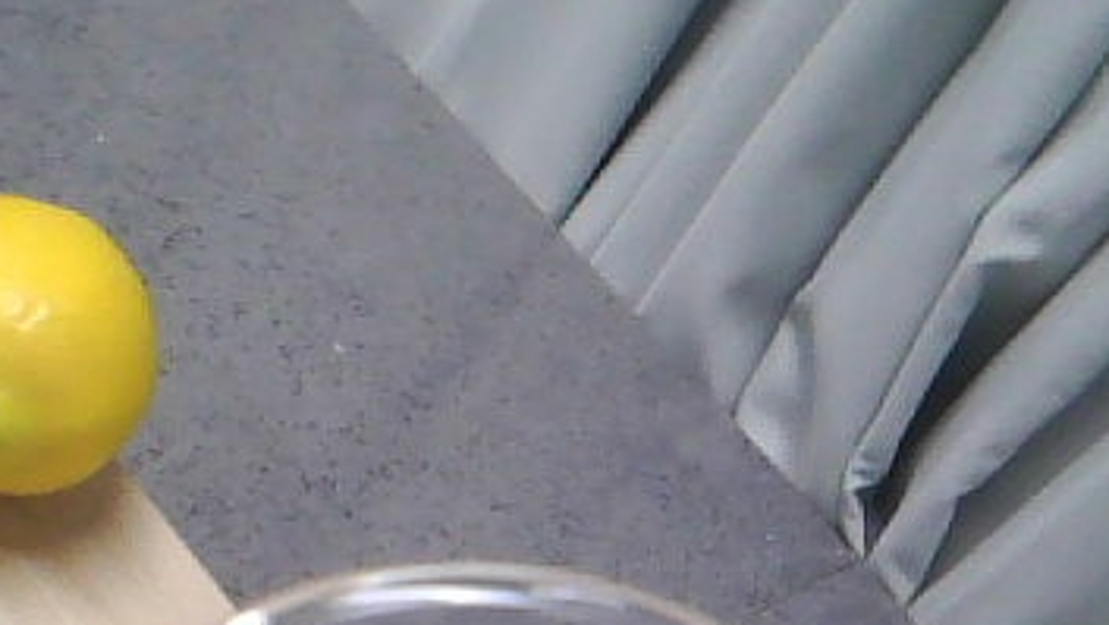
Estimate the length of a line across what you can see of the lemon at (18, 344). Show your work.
Real span ≈ 6.8 cm
Edge pixels: (4, 490), (34, 199)
Span in pixels = sqrt((34 - 4)^2 + (490 - 199)^2) = 293 px
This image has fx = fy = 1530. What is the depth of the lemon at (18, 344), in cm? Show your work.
Depth = focal length * real span / span in pixels = 1530 * 6.8 / 293 = 35.5 cm
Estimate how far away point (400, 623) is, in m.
0.11
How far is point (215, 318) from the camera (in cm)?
50.9
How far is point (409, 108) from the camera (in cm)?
70.6
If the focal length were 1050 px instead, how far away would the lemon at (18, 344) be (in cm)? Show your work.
Depth = focal length * real span / span in pixels = 1050 * 6.8 / 293 = 24.4 cm
